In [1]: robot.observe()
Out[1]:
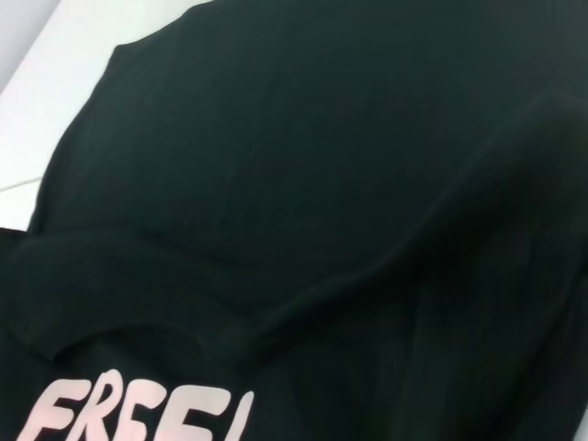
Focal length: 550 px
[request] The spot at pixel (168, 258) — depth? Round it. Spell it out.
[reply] Thirty-eight centimetres.
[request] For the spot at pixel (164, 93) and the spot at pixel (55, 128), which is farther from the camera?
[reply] The spot at pixel (55, 128).
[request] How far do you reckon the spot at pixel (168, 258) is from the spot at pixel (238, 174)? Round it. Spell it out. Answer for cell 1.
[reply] Eight centimetres.
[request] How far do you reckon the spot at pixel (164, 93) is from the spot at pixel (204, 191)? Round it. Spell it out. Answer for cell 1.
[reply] Seventeen centimetres.
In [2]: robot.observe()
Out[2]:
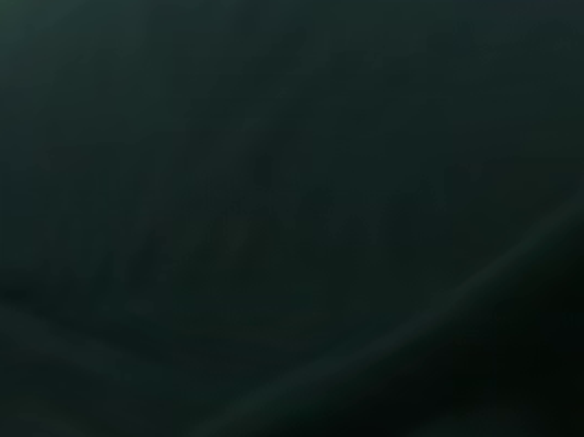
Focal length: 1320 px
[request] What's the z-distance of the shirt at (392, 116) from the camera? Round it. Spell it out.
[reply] Thirty-seven centimetres.
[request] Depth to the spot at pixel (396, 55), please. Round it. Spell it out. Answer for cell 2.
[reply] Thirty-nine centimetres.
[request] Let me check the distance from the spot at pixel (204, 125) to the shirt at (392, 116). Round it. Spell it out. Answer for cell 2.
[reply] Seven centimetres.
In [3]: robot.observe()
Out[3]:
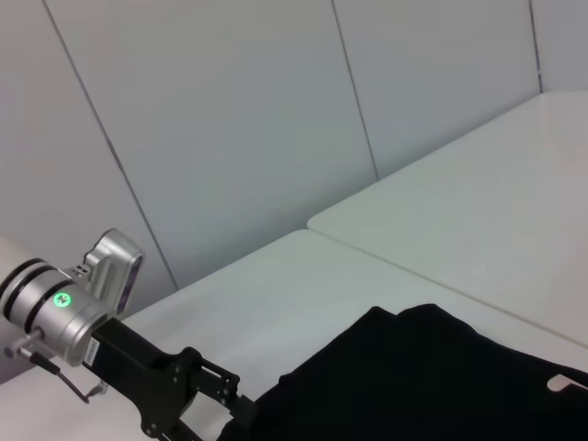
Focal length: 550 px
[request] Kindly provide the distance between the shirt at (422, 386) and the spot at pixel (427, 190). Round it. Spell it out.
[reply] Forty-four centimetres.
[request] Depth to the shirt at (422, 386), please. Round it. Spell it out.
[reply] Forty-nine centimetres.
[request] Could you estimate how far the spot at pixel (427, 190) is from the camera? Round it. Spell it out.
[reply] Eighty-seven centimetres.
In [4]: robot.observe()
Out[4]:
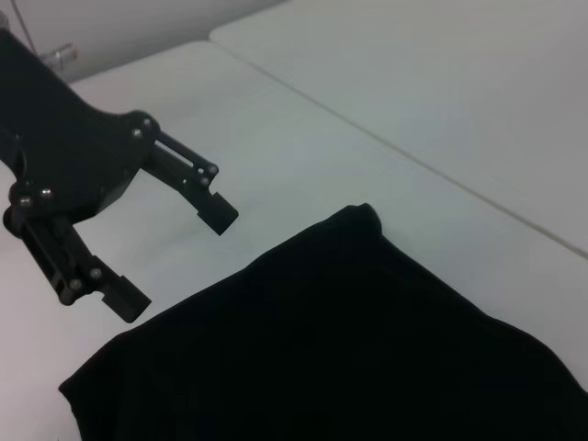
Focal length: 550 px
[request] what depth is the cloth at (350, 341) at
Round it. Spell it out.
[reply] Thirty-seven centimetres.
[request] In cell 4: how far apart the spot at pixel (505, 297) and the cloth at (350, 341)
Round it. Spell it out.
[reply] Eleven centimetres.
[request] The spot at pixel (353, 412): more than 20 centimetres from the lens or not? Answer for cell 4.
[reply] Yep.
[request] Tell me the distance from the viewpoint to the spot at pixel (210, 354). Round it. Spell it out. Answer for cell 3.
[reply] Sixty-five centimetres.
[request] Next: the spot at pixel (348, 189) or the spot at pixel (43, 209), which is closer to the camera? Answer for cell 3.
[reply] The spot at pixel (43, 209).
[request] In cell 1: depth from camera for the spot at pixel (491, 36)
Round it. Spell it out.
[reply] Thirty-three centimetres.
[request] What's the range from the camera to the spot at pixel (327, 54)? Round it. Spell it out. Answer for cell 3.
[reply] Eighty-nine centimetres.
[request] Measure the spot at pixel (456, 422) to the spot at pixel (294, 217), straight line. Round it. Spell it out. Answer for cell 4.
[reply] Twenty-one centimetres.
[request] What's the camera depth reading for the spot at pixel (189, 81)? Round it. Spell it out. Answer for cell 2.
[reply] Forty-four centimetres.
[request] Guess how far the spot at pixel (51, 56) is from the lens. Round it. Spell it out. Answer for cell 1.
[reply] Eighty-two centimetres.
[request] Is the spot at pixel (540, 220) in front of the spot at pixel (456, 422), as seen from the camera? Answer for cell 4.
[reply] Nope.
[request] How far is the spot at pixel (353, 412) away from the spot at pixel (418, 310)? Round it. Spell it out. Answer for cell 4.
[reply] Nine centimetres.
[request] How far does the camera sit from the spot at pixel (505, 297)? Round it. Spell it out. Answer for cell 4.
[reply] Thirty-eight centimetres.
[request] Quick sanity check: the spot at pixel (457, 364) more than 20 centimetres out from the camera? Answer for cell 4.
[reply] Yep.
